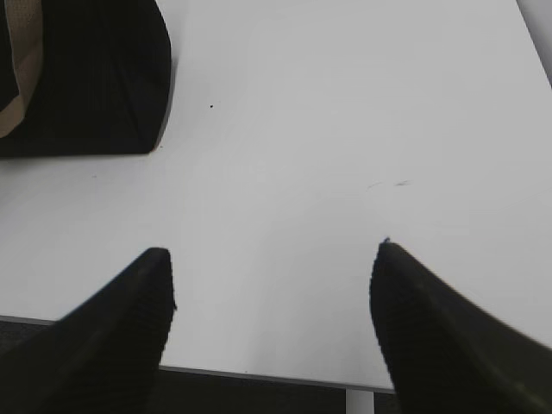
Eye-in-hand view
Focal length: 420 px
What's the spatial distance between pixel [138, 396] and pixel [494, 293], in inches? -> 12.6
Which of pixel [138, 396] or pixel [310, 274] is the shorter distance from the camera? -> pixel [138, 396]
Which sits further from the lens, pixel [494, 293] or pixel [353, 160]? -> pixel [353, 160]
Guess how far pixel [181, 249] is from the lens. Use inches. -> 14.4
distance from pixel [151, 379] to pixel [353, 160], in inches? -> 13.3
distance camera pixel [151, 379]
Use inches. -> 4.1
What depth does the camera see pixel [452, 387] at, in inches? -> 2.9
